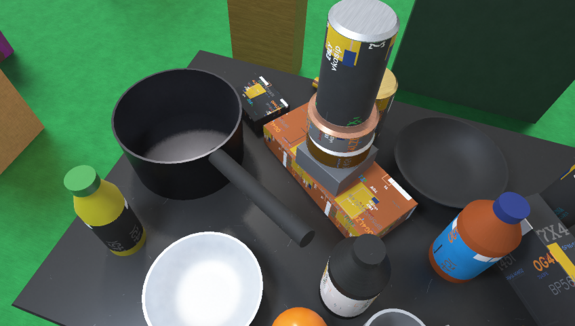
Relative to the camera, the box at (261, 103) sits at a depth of 60.1 cm.
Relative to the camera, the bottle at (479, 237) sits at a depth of 39.2 cm.
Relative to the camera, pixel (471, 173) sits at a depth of 56.7 cm.
